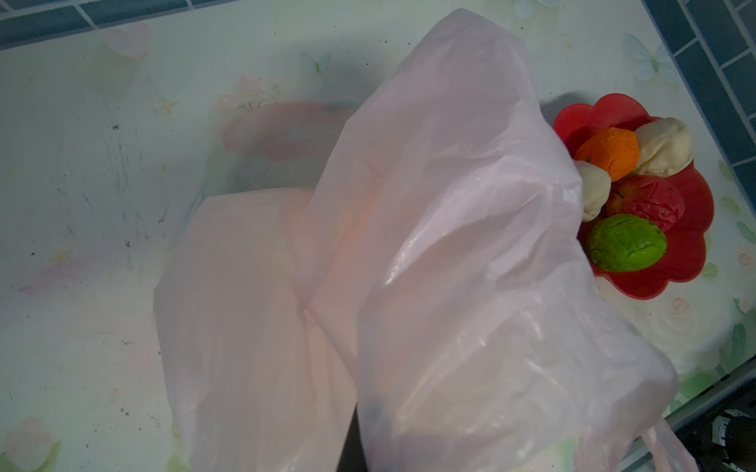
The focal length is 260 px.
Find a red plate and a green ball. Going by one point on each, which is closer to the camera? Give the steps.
Red plate: pixel (581, 120), depth ≈ 36.2 cm
Green ball: pixel (626, 244), depth ≈ 31.9 cm
Comparison: 31.9 < 36.2
Closer to the camera: green ball
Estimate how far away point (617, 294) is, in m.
0.377
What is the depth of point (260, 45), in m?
0.362
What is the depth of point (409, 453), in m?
0.081
